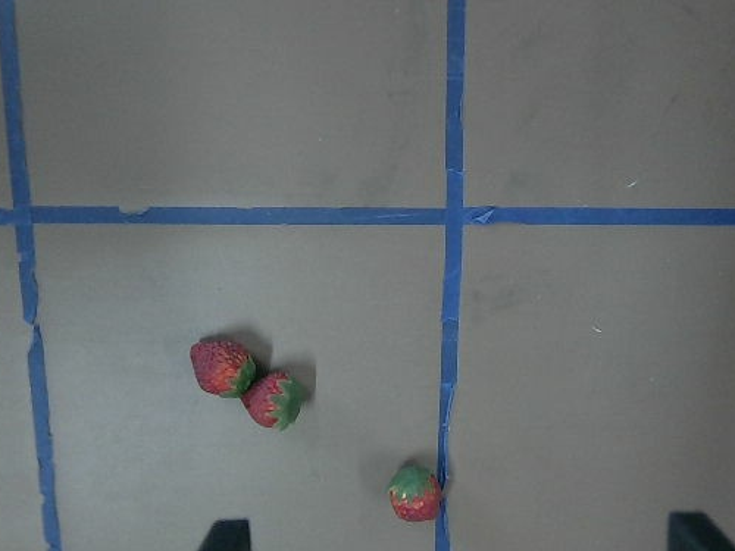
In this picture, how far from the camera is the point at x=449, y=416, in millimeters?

It's about 411 mm away.

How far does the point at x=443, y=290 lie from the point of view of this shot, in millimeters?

The point at x=443, y=290 sits about 398 mm away.

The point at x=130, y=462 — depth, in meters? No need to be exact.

The depth is 0.42 m.

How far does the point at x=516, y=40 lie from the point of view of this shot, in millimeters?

373 mm.

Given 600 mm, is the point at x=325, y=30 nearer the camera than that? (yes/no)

yes

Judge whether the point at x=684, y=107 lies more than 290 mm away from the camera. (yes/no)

yes

